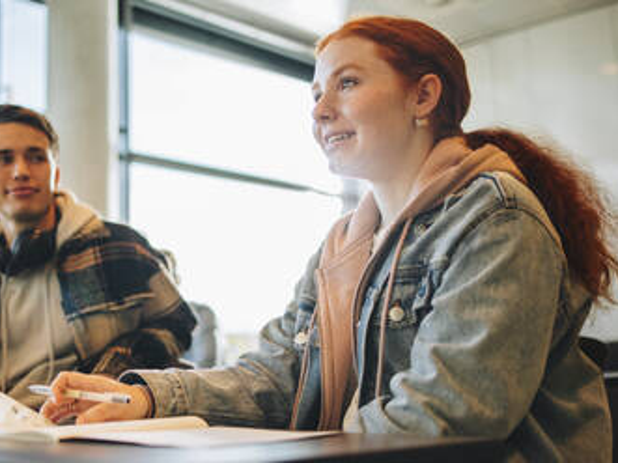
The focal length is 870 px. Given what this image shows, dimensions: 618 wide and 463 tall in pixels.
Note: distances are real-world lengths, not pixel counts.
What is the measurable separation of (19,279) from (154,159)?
4251mm

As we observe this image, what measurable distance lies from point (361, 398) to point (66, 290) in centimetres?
124

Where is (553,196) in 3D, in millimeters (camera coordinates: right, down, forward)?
(347, -49, 1204)

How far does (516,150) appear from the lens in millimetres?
1309

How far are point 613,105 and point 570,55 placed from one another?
0.63 metres

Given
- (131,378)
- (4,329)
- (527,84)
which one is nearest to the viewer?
(131,378)

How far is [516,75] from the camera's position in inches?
309

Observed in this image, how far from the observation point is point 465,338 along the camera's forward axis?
97 cm

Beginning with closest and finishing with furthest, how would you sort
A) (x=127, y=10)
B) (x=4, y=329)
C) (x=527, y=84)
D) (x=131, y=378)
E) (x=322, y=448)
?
(x=322, y=448), (x=131, y=378), (x=4, y=329), (x=127, y=10), (x=527, y=84)

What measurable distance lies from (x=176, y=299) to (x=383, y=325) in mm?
1232

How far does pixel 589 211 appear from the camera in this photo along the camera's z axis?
3.90 feet

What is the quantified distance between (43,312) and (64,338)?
0.09m

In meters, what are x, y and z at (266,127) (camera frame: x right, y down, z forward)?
(-0.36, -0.88, 7.49)

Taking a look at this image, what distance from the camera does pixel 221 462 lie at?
0.66m

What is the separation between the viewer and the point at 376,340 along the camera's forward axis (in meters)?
1.19

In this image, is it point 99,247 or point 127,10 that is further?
point 127,10

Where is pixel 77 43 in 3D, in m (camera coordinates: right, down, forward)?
(-1.39, -1.14, 5.45)

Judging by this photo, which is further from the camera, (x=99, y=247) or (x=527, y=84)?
(x=527, y=84)

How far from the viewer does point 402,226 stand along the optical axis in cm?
121

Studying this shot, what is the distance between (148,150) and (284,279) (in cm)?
177

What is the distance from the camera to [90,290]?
7.22 ft

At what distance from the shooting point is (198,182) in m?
6.81

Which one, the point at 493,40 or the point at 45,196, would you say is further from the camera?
the point at 493,40
